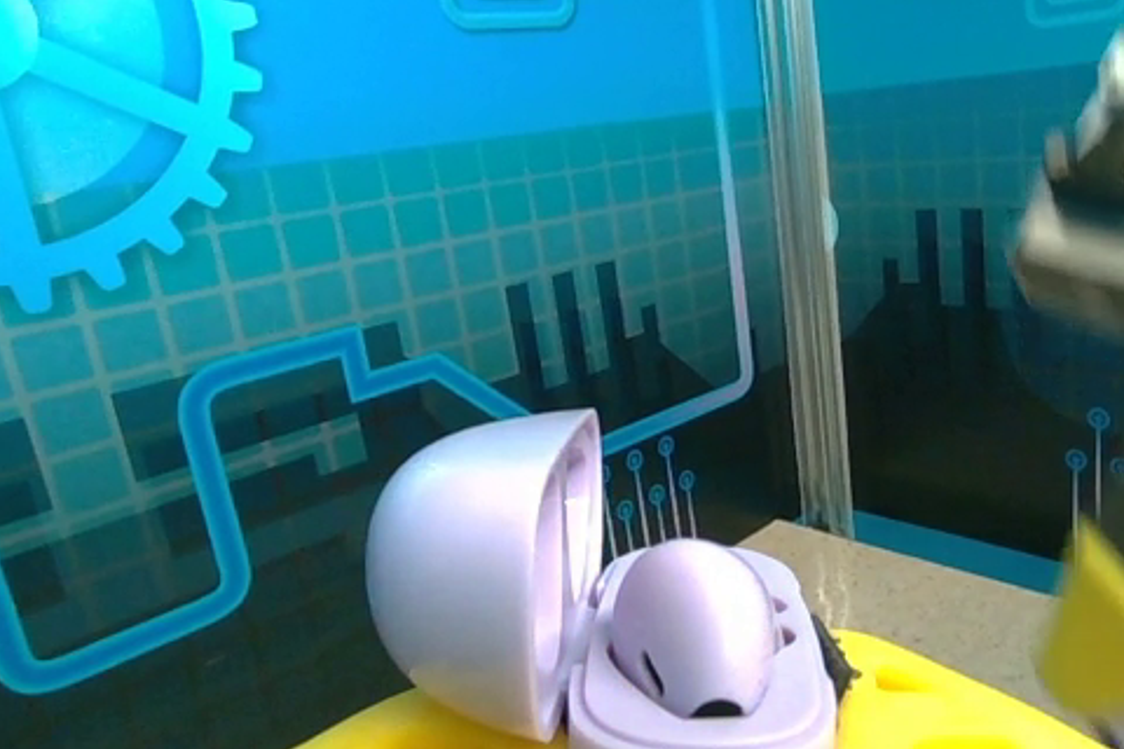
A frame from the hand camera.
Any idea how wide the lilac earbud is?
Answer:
1.2 cm
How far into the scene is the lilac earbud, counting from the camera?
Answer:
6.4 cm
